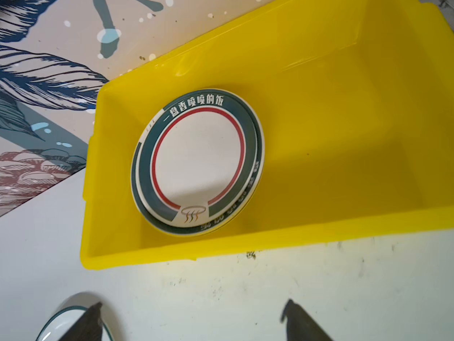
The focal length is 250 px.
lateral correction for the yellow plastic bin at <346, 63> ... right by 8 inches
wrist cam up-down from the tool axis to the yellow plastic bin at <346, 63> ... up by 3 inches
TCP to the teal-and-red-banded plate at <197, 167> along tool axis ... 10 inches
